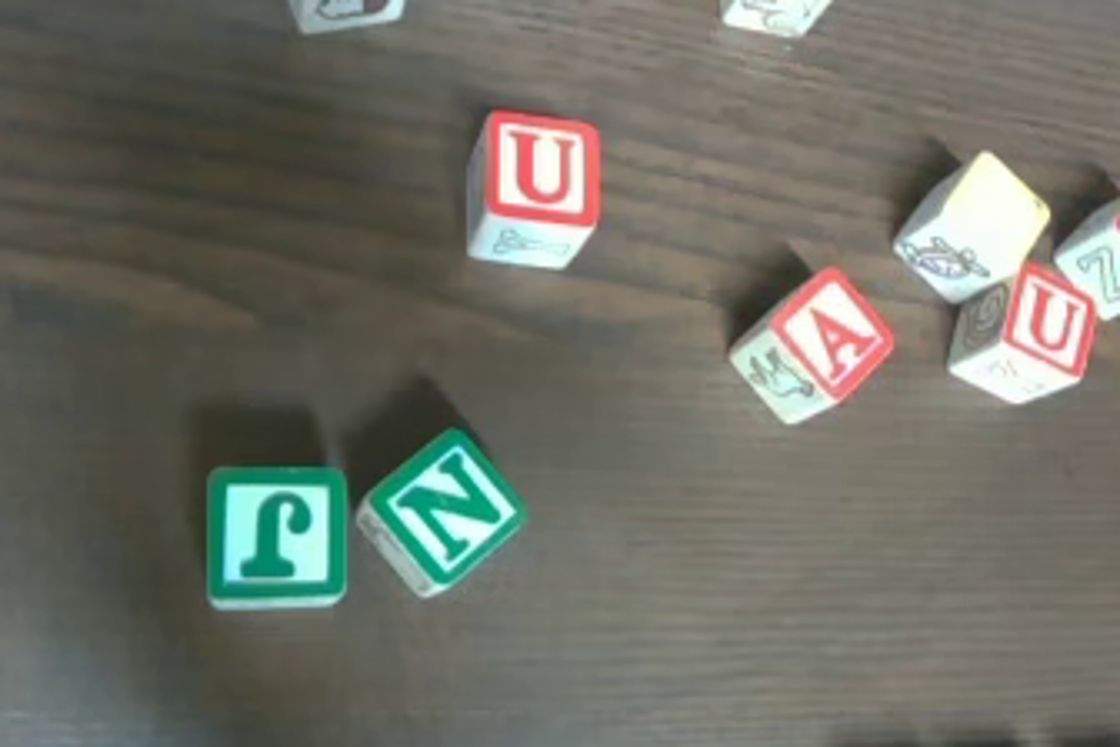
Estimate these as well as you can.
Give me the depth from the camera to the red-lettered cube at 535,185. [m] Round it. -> 0.28 metres.
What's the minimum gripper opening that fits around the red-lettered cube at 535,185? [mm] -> 34 millimetres.
